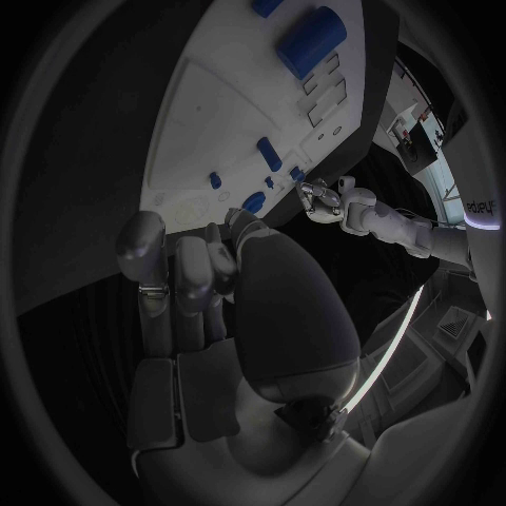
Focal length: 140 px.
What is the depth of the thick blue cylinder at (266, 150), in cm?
16.0
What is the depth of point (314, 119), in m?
0.15
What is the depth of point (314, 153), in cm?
27.2
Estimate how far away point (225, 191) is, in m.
0.24
